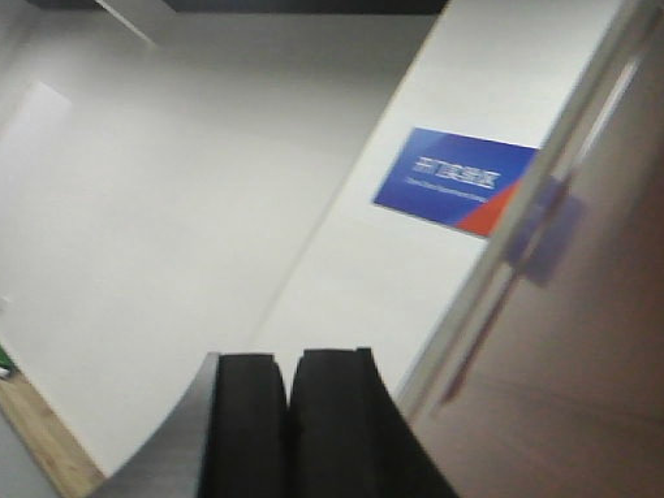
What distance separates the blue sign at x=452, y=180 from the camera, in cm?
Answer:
Approx. 212.8 centimeters.
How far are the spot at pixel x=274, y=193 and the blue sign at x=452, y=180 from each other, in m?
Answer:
Approx. 1.451 meters.
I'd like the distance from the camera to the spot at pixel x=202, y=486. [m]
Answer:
Approx. 0.079 meters.
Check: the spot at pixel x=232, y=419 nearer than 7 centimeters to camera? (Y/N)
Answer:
N.
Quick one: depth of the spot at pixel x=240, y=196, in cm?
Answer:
Approx. 354.3 centimeters.
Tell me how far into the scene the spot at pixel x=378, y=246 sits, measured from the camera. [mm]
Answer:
Approx. 2209 millimeters.
